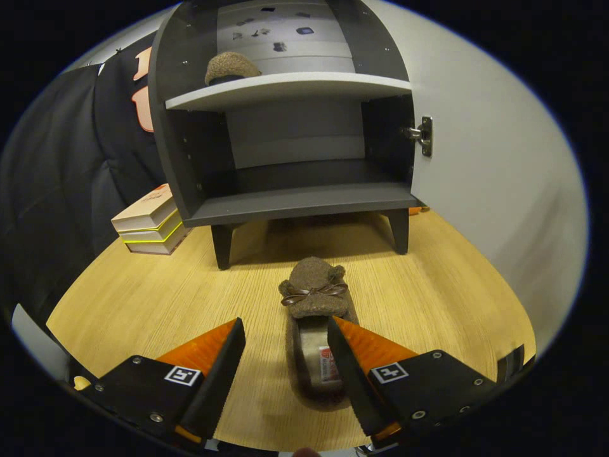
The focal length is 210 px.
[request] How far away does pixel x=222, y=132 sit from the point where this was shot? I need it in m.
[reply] It's roughly 0.383 m from the lens.
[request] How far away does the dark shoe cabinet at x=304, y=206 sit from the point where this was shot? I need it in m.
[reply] It's roughly 0.256 m from the lens.
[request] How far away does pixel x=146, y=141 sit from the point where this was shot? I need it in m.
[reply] It's roughly 0.560 m from the lens.
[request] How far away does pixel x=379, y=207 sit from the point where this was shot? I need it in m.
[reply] It's roughly 0.258 m from the lens.
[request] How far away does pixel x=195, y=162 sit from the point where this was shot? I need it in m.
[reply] It's roughly 0.270 m from the lens.
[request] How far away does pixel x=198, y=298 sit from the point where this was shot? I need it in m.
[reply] It's roughly 0.268 m from the lens.
